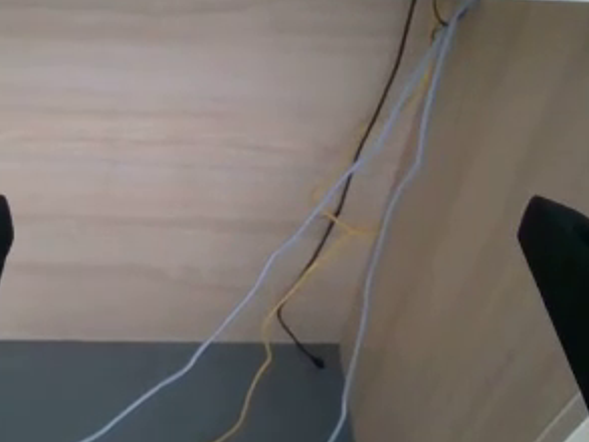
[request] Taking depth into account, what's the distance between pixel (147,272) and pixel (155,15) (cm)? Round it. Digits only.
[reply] 45
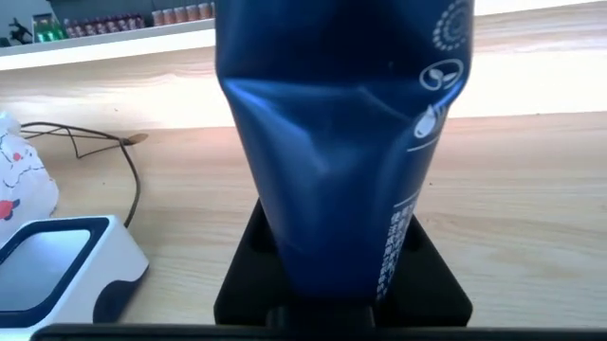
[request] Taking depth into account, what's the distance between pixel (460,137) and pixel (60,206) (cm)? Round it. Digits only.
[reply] 55
